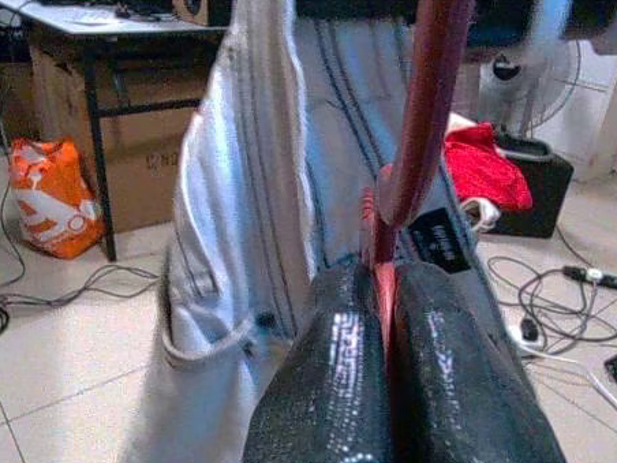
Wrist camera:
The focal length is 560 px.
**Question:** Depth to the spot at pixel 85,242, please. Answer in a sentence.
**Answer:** The spot at pixel 85,242 sits 1696 millimeters from the camera.

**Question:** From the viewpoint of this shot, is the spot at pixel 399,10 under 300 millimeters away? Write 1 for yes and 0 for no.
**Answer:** 1

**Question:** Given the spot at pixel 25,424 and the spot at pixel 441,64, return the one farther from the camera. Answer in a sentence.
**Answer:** Of the spot at pixel 25,424 and the spot at pixel 441,64, the more remote from the camera is the spot at pixel 25,424.

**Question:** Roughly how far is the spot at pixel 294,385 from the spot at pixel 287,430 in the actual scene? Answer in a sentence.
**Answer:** Measured in 3D, the distance from the spot at pixel 294,385 to the spot at pixel 287,430 is 6 millimeters.

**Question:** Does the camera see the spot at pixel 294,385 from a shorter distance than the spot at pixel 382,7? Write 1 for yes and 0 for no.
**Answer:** 1

